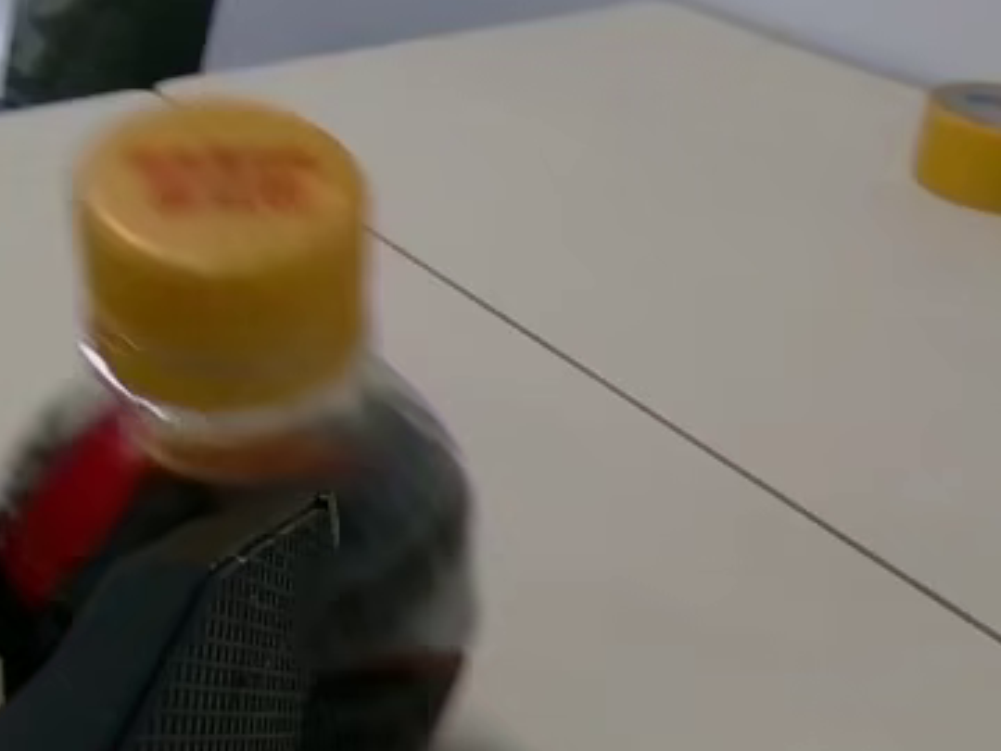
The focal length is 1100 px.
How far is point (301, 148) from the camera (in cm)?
13.2
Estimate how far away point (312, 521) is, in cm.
9.8
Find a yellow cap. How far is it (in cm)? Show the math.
Pixel: (221, 212)
Endpoints: (82, 255), (362, 255)
Size in pixels = 362 − 82 = 280 px
Physical size ≈ 3.0 cm
Depth = focal length × physical size ÷ size in pixels = 1100 × 3.0 ÷ 280 = 11.8 cm
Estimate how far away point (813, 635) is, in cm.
28.3
